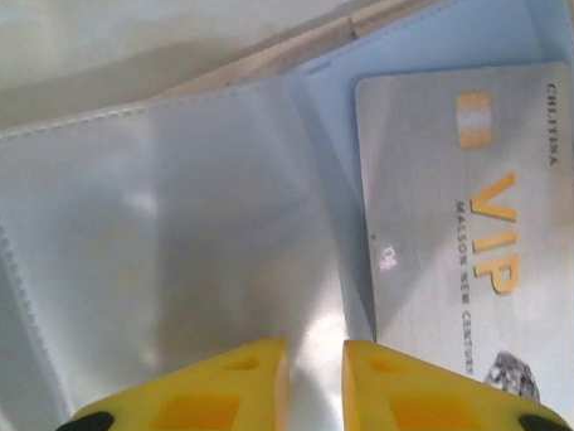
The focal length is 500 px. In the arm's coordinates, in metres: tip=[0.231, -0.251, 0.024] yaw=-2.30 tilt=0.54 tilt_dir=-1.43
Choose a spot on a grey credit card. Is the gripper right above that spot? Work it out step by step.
Grey credit card: at (466, 148)
Spot straight below the gripper: (307, 355)
Error right in the picture ≈ 0.033 m
Error up in the picture ≈ 0.041 m
Picture right, in the arm's axes = (cos(yaw), sin(yaw)) = (cos(-2.30), sin(-2.30)) = (-0.666, -0.746)
Picture up, in the arm's axes = (-sin(yaw), cos(yaw)) = (0.746, -0.666)
Move = error right × picture right + error up × picture up = 0.033 × (-0.666, -0.746) + 0.041 × (0.746, -0.666) = (0.009, -0.052) m
Goal = tip + move = (0.231, -0.251) + (0.009, -0.052) = (0.240, -0.303) m
Distance to move = √(0.009² + (-0.052)²) = 0.053 m
Lined up (within 0.02 m)? 0.053 ≥ 0.02, so no
